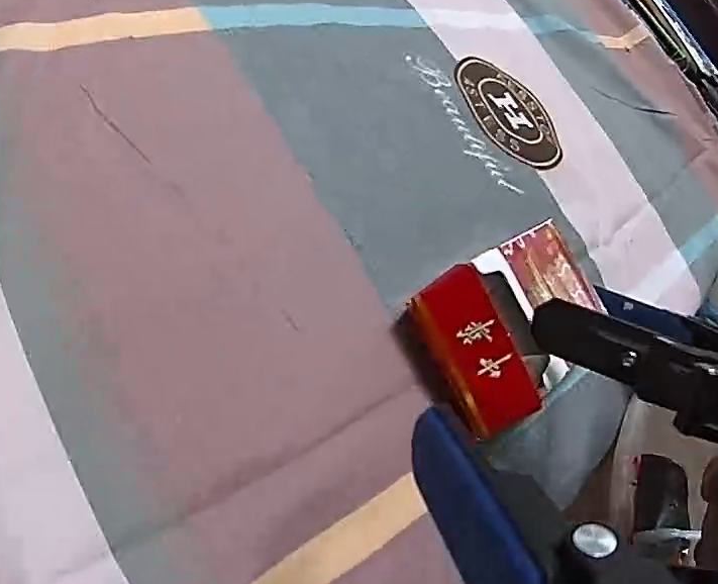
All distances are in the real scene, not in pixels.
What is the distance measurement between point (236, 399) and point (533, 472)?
128 mm

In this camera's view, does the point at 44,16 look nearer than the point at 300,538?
No

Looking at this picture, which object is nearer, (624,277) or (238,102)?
(238,102)

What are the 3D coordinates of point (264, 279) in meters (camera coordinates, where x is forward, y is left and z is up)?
(0.203, 0.031, 0.004)

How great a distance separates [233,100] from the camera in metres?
0.233

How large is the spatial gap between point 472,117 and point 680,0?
964 mm

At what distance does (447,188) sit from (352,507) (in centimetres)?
15.4

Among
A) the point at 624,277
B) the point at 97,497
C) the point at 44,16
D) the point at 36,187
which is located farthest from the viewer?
the point at 624,277

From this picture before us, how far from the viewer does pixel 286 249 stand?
0.701 feet

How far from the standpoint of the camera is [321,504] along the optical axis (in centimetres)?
18.0

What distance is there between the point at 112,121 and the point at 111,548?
0.140 meters

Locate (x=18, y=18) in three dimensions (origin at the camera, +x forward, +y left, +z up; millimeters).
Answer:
(192, 124, 104)

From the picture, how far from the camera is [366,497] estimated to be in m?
0.189

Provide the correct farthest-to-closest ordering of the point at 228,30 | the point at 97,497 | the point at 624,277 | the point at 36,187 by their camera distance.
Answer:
the point at 624,277, the point at 228,30, the point at 36,187, the point at 97,497

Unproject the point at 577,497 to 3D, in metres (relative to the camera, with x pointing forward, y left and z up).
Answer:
(0.248, -0.098, -0.087)

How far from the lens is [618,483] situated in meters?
0.253

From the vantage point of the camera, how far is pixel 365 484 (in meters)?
0.192

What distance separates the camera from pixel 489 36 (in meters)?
0.390

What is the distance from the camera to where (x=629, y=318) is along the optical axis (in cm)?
27.6

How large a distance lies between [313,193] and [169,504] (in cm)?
12.7

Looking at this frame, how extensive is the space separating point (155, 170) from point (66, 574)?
131 mm

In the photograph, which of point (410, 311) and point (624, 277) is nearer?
point (410, 311)

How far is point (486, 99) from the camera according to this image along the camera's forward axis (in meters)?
0.341
